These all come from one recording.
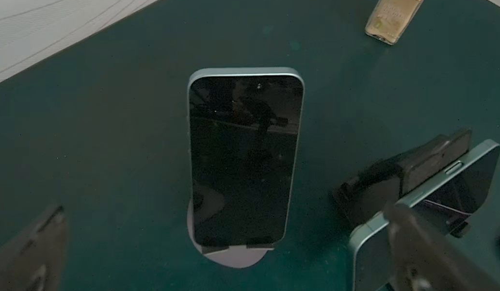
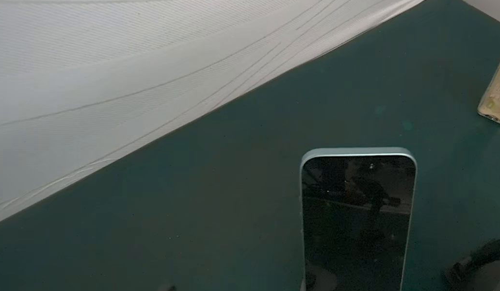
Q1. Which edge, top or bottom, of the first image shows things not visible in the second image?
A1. bottom

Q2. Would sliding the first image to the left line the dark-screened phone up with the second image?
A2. no

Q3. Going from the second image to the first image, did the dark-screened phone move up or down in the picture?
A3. up

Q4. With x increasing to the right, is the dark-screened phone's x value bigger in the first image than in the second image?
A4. no

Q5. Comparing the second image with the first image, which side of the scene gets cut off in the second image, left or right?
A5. right

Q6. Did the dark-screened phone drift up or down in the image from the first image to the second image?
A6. down

